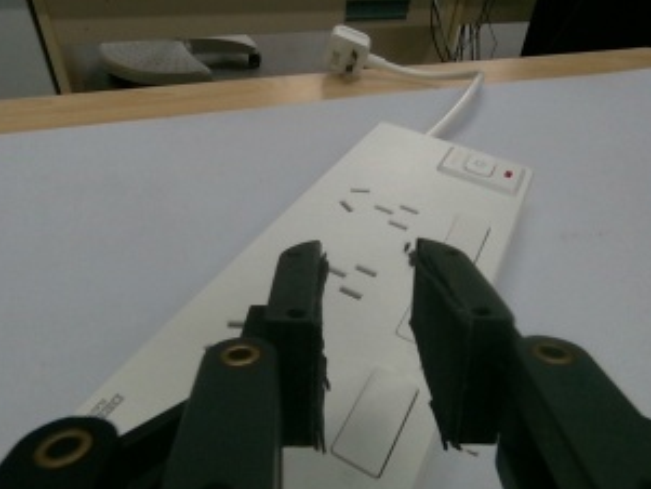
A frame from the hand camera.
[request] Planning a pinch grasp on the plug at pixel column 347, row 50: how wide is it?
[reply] 3.5 centimetres.
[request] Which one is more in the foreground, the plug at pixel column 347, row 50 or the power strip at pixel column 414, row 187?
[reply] The power strip.
